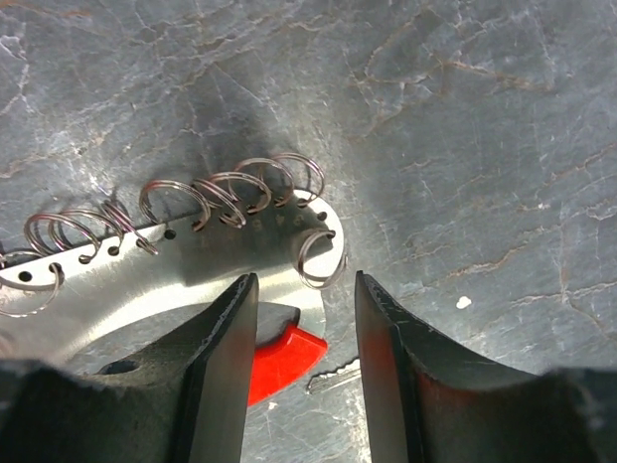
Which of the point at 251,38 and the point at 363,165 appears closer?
the point at 251,38

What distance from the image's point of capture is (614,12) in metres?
0.167

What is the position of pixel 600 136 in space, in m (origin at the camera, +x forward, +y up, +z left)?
(0.184, 0.041, -0.127)

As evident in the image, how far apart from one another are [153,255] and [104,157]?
0.038 meters

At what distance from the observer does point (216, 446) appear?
81 mm

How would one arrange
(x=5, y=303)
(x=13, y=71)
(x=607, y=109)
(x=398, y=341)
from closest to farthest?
(x=398, y=341) < (x=13, y=71) < (x=5, y=303) < (x=607, y=109)

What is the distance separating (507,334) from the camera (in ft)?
0.688

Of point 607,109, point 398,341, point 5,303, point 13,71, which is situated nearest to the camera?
point 398,341

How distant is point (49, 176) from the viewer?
140 millimetres

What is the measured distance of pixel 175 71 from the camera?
139 millimetres

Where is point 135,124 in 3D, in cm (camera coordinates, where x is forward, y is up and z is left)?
(14.1, 3.5, 5.7)

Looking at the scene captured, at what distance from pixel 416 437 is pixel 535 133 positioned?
0.155 meters

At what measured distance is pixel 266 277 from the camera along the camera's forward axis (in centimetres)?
16.9

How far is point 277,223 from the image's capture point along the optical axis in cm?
16.3

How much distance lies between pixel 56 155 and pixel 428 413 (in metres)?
0.137

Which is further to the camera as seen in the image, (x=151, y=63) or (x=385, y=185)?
(x=385, y=185)

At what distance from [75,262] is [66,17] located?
0.079 meters

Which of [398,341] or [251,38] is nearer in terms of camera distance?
[398,341]

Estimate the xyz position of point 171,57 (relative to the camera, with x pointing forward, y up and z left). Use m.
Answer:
(0.137, 0.056, 0.044)

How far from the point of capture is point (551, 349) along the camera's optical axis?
0.220m

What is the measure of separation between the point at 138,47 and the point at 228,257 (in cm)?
7.7

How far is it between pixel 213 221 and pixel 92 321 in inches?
2.32

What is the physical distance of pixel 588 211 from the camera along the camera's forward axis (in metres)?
0.196
